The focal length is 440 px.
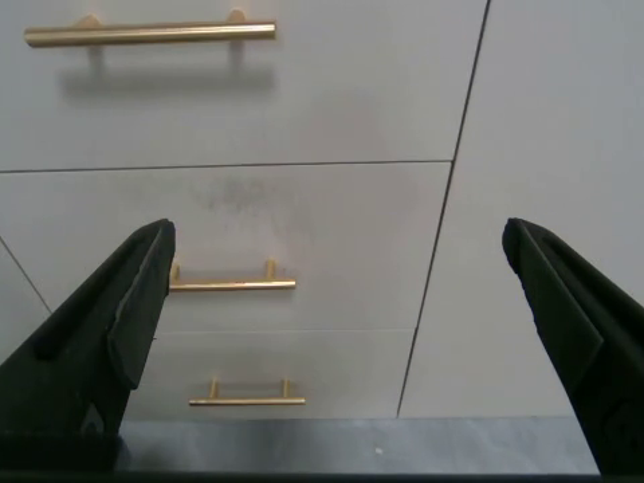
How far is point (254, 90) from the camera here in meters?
0.305

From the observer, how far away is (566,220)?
41.4cm

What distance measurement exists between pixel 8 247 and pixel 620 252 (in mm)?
600

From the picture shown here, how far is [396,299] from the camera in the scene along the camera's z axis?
49.0 cm

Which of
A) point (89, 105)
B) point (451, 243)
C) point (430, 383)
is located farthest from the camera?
point (430, 383)

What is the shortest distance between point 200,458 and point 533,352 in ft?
1.808

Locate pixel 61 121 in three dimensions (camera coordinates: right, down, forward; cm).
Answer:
(-19.0, -8.8, 31.3)

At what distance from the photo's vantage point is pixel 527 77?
1.016ft

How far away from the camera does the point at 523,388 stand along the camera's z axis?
0.668 meters

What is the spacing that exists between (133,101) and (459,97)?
23.2 centimetres

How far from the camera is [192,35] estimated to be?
9.62 inches

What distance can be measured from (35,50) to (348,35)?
202 millimetres

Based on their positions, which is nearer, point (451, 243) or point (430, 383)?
point (451, 243)

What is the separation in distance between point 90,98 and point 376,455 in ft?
2.216

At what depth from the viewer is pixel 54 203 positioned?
366mm

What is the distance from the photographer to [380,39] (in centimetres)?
28.5

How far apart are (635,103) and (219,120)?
308 mm

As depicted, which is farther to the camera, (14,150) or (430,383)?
(430,383)

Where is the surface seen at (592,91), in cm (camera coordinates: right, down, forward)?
(19.5, -10.8, 32.0)

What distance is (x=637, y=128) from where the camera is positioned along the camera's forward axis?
343 millimetres

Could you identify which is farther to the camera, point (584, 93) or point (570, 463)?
point (570, 463)

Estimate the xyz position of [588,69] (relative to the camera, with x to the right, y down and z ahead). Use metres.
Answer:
(0.184, -0.120, 0.307)

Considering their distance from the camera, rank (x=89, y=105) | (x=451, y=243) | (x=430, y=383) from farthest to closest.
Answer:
1. (x=430, y=383)
2. (x=451, y=243)
3. (x=89, y=105)
